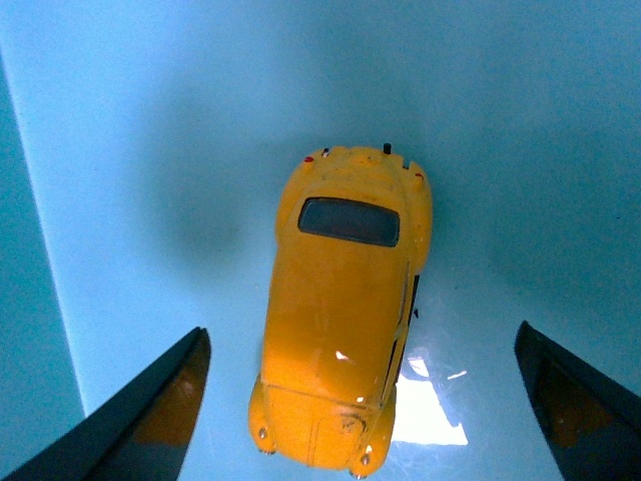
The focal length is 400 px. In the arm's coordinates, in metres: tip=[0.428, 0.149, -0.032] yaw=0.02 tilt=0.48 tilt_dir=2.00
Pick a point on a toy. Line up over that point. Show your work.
Toy: at (355, 210)
Going straight down, the gripper lands at: (355, 330)
Offset right in the image ~ -0.001 m
Offset up in the image ~ 0.030 m
Image right, in the arm's axes = (cos(yaw), sin(yaw)) = (cos(0.02), sin(0.02)) = (1.000, 0.020)
Image up, in the arm's axes = (-sin(yaw), cos(yaw)) = (-0.020, 1.000)
Move = offset right * image right + offset up * image up = -0.001 * (1.000, 0.020) + 0.030 * (-0.020, 1.000) = (-0.002, 0.030) m
Target = tip + move = (0.428, 0.149) + (-0.002, 0.030) = (0.426, 0.179) m
Length of the move = sqrt((-0.002)**2 + 0.030**2) = 0.030 m
Lined up before moving (within 0.02 m)? 0.030 >= 0.02, so no
